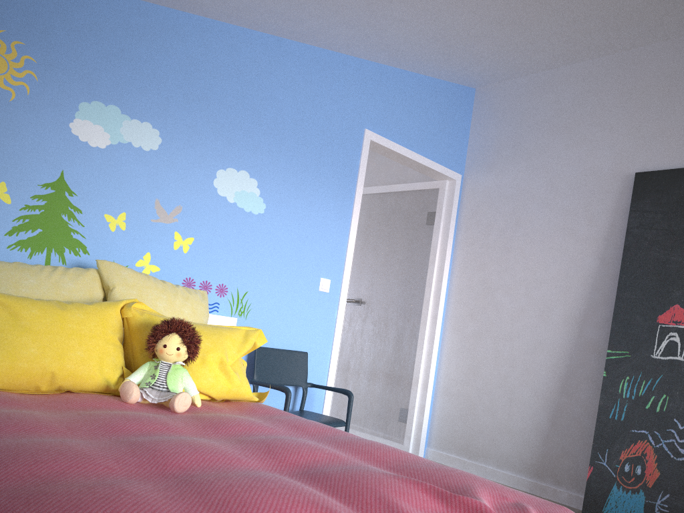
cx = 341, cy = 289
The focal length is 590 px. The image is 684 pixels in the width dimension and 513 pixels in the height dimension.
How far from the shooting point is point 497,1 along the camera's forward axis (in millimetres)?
2896

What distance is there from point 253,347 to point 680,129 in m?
2.73

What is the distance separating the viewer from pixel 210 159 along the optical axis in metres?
3.07

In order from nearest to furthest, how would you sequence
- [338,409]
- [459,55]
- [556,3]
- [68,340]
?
[68,340]
[556,3]
[459,55]
[338,409]

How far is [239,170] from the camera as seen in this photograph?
3191mm

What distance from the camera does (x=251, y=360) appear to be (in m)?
3.29

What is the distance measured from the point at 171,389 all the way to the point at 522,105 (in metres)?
3.30

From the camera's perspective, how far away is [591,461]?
10.7ft

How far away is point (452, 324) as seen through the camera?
436cm

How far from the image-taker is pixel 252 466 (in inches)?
56.1

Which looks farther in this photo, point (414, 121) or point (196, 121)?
point (414, 121)

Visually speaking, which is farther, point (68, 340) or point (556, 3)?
point (556, 3)

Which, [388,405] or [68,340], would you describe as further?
[388,405]

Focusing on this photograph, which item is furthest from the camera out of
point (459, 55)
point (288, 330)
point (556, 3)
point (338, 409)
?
point (338, 409)

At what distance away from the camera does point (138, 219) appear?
9.29 feet

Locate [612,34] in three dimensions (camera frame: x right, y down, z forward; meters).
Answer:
(1.56, -1.47, 3.41)

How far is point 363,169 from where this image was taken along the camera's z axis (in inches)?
149

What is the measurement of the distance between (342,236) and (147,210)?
1.27 meters

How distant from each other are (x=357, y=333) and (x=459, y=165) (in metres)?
1.56

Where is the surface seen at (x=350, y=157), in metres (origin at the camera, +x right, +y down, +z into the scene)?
(0.05, -0.83, 3.72)

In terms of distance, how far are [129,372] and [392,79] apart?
8.88 feet

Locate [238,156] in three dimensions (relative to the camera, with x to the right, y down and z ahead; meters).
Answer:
(-0.56, -0.71, 3.19)

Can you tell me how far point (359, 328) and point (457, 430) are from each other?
1173 millimetres
